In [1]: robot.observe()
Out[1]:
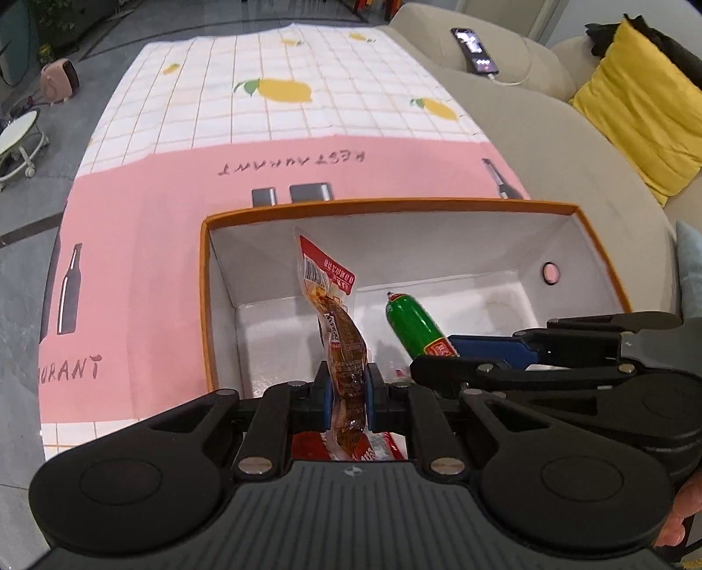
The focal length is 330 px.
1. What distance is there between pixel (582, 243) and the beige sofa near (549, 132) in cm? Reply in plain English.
The distance is about 46.7 centimetres.
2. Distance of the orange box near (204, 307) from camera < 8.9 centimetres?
No
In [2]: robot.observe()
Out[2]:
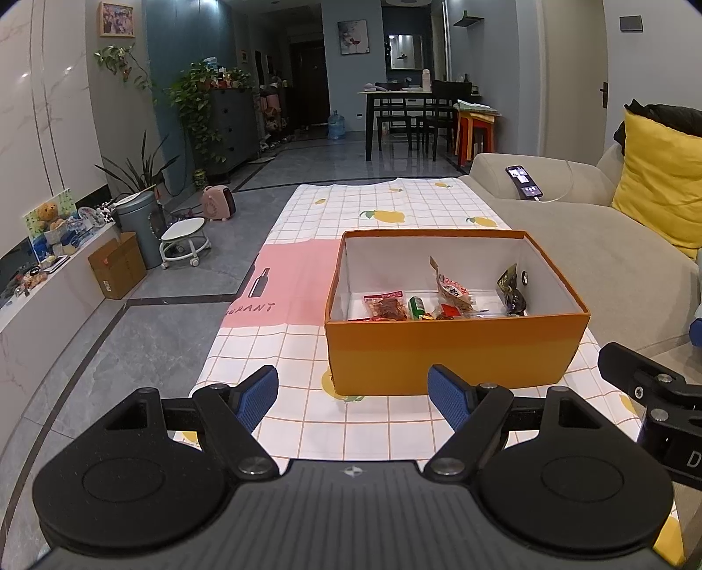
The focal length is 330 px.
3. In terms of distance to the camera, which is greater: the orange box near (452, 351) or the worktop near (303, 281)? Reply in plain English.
The worktop.
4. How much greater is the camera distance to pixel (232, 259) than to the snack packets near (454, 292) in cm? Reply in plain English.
Pixel (232, 259) is 113.1 centimetres farther back.
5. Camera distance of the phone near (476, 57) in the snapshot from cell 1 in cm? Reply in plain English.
It's roughly 60.2 centimetres from the lens.
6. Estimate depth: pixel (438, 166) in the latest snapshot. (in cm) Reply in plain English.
Approximately 292.2 centimetres.
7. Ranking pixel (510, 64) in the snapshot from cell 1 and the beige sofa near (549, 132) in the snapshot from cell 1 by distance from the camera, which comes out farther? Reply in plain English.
Pixel (510, 64) in the snapshot from cell 1 is the more distant one.
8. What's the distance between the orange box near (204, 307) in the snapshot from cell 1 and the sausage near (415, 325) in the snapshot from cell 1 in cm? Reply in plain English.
11.1 centimetres or so.
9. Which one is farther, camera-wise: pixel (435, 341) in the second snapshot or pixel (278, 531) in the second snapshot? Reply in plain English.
Pixel (435, 341) in the second snapshot, by depth.
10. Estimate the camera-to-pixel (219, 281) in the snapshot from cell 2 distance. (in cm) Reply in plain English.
140.6 centimetres or so.
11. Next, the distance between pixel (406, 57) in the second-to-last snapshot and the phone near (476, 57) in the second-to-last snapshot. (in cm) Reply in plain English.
About 20.5 centimetres, straight-line.
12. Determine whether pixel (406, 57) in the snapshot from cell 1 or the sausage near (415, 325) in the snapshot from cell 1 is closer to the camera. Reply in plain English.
The sausage near (415, 325) in the snapshot from cell 1, by the look of it.
